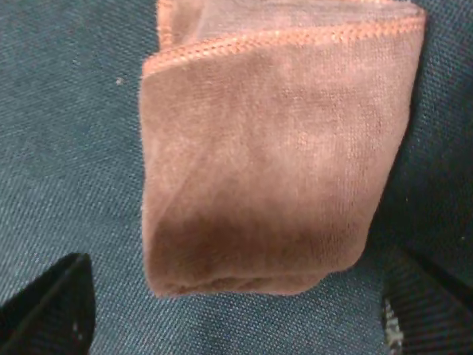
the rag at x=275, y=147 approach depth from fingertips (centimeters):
4
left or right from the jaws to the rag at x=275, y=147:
right
